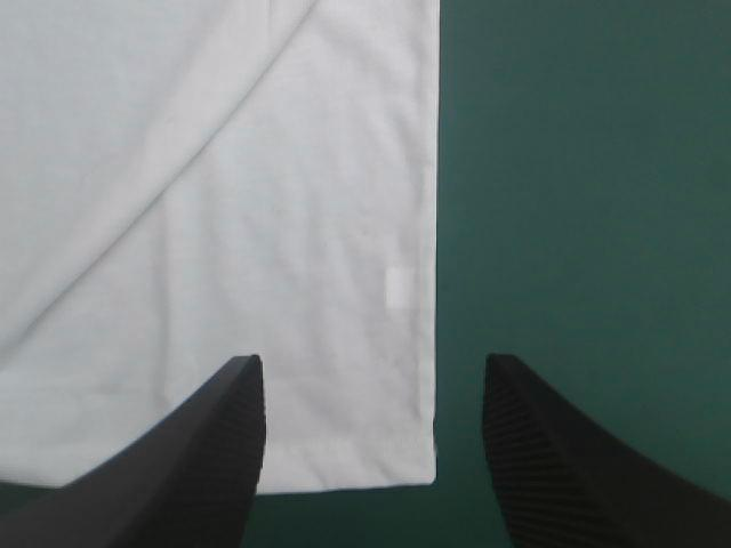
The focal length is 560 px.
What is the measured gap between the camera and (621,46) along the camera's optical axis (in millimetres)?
270

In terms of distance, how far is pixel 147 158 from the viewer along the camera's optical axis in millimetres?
261

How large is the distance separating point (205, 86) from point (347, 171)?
0.250ft

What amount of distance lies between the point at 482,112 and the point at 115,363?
208 mm

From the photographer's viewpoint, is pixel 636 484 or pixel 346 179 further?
pixel 346 179

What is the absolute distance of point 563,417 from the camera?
9.1 cm

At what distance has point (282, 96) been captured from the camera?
0.261 metres

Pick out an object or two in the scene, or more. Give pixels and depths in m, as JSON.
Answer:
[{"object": "shirt", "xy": [229, 170], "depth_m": 0.265}]

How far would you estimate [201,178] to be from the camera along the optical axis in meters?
0.264

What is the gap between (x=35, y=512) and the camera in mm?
67

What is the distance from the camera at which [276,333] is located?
26.8 cm

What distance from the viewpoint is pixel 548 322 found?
10.74 inches

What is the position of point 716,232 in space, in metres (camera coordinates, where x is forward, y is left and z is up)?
(0.275, -0.170, 0.007)

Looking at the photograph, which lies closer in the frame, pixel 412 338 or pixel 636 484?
pixel 636 484

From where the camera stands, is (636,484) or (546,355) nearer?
(636,484)

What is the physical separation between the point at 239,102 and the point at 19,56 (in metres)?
0.096

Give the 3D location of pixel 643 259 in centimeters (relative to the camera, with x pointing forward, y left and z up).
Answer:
(27.5, -13.5, -0.6)
